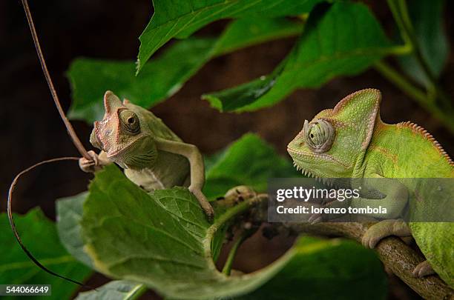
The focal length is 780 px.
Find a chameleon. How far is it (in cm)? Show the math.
Position in the image: (145, 150)
Edge pixels: (95, 121), (214, 212)
Apparent span = sqrt((214 - 95)^2 + (212 - 121)^2) = 150 px
True span ≈ 6.1 cm
Distance from the camera = focal length * true span / apparent span = 780 * 6.1 / 150 = 31.7 cm
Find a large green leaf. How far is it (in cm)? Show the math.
Position in the image: (163, 66)
Edge pixels: (70, 108), (301, 24)
Apparent span = sqrt((301 - 70)^2 + (108 - 24)^2) = 246 px
True span ≈ 14.4 cm
Distance from the camera = focal length * true span / apparent span = 780 * 14.4 / 246 = 45.7 cm
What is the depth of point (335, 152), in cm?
29.7
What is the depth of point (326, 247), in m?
0.244
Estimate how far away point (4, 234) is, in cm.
42.7
